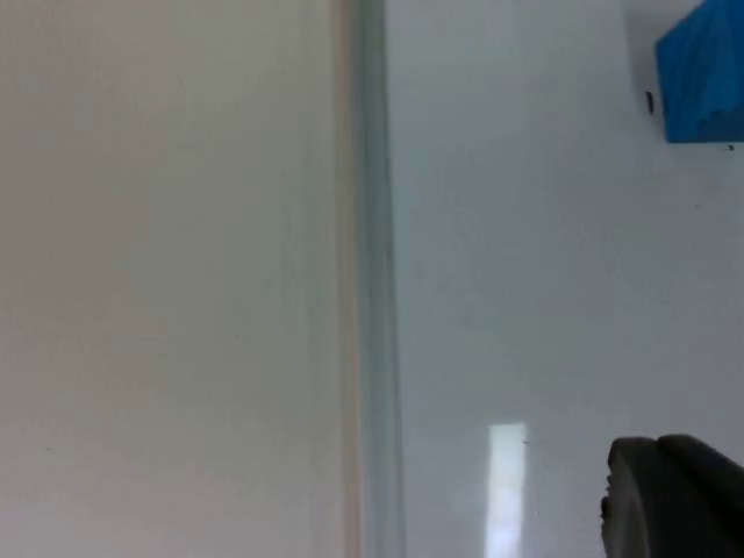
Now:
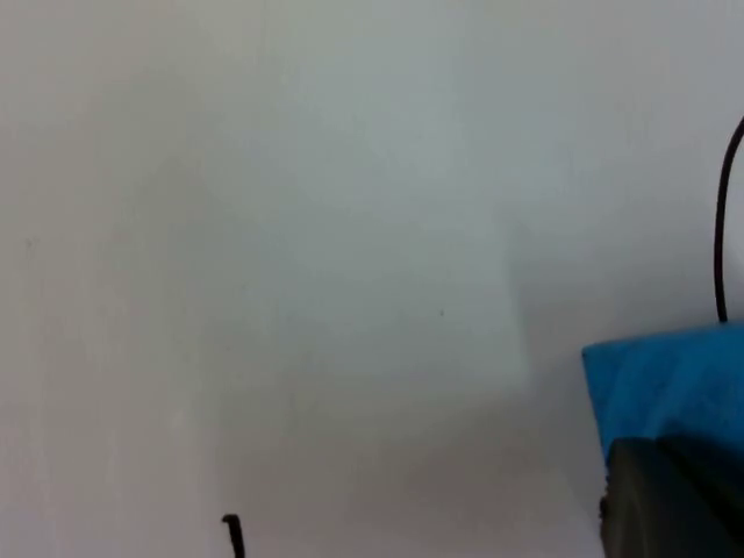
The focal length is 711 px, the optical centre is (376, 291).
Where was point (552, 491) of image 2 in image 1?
out of view
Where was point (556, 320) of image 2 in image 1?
out of view
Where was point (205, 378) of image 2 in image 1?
[628, 57]
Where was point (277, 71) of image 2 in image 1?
out of view
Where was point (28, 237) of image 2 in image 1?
out of view
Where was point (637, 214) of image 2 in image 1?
out of view
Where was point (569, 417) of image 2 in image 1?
out of view
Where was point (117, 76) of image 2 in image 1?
out of view
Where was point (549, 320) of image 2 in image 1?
out of view
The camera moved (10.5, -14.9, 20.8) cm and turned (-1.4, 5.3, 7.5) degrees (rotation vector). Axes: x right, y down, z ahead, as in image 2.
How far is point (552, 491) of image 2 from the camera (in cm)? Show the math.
Match in image 1: out of view, so can't triangulate
Estimated depth: about 15.1 cm
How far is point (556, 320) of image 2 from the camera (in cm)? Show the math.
Match in image 1: out of view, so can't triangulate
Estimated depth: about 15.9 cm
